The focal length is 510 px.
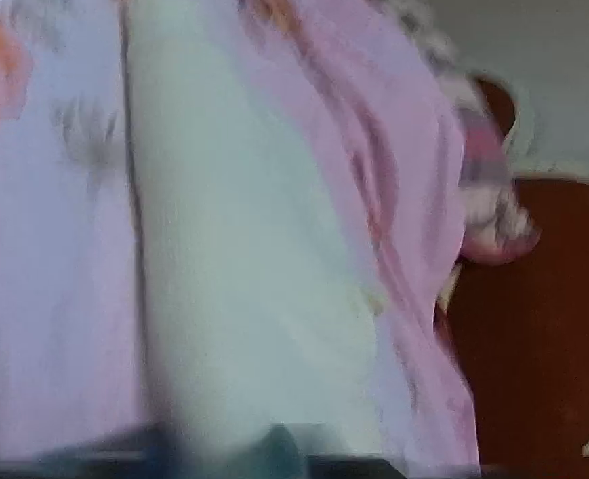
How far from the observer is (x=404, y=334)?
0.700 meters

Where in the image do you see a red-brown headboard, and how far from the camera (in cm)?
(561, 319), 95.6 cm

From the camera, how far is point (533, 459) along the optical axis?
2.845 feet

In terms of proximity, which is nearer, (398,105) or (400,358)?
(400,358)

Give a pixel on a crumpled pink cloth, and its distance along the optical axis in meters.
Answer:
(409, 140), 0.683 meters

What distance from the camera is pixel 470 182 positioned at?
0.796 meters

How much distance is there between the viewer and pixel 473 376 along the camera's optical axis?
39.03 inches

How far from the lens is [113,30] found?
23.1cm

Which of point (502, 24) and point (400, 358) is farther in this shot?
point (502, 24)

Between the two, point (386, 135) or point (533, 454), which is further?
point (533, 454)

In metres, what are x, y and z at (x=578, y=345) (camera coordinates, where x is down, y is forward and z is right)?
(0.196, 0.916, 0.600)

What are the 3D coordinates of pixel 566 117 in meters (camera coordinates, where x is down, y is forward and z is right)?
(-0.350, 1.196, 0.735)

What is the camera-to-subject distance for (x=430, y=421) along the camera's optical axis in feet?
2.110

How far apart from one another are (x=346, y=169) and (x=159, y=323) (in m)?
0.516

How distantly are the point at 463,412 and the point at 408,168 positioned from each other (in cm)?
44.8

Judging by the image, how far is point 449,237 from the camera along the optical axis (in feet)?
2.528

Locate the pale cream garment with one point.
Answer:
(242, 264)

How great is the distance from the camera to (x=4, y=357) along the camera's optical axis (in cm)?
9.9

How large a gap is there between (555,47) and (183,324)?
1.556m

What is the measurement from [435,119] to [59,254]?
662 millimetres
